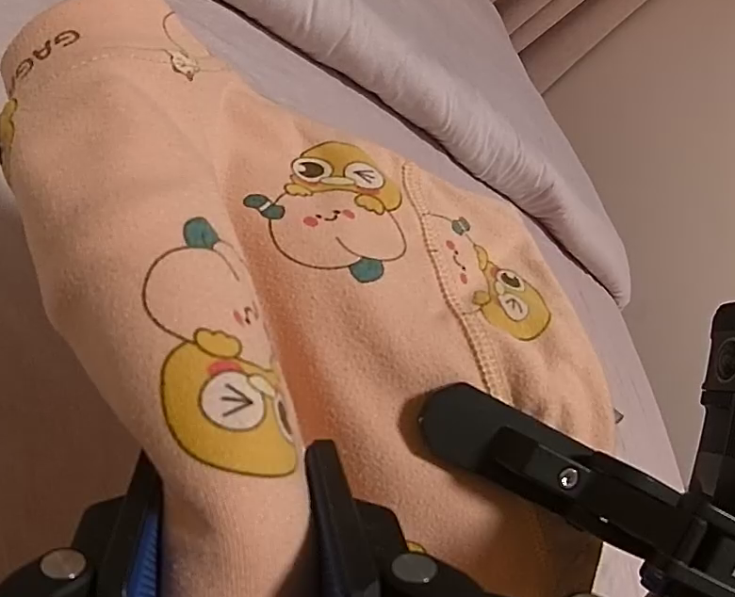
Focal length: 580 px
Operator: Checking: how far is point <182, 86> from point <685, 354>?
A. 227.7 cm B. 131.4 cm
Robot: B. 131.4 cm
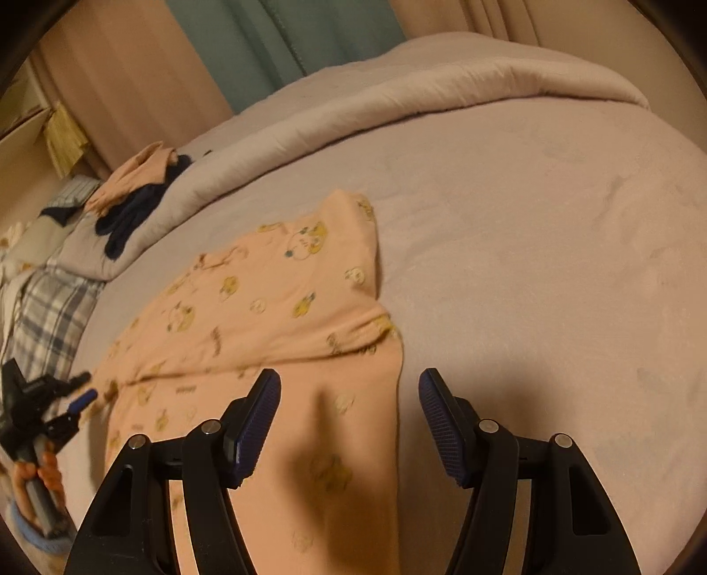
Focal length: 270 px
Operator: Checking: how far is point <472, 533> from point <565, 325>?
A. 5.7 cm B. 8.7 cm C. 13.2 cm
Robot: C. 13.2 cm
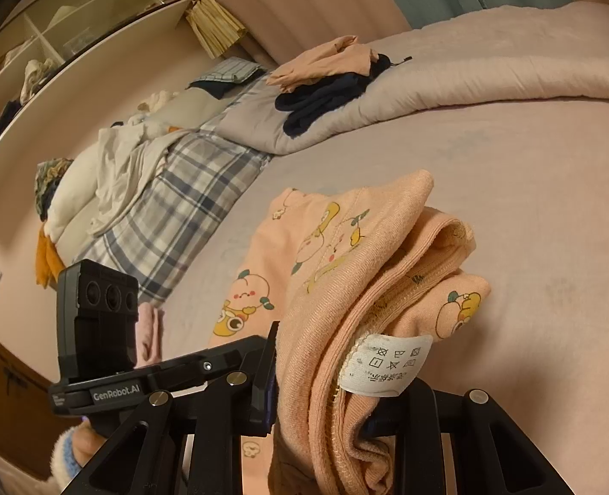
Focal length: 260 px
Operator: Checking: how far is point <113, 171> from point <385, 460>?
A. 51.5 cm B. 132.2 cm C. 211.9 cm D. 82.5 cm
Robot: D. 82.5 cm
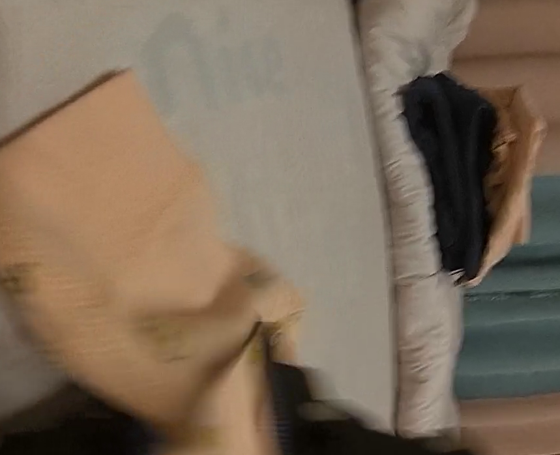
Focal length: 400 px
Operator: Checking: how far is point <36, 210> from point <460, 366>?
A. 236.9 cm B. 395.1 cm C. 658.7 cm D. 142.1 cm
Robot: D. 142.1 cm
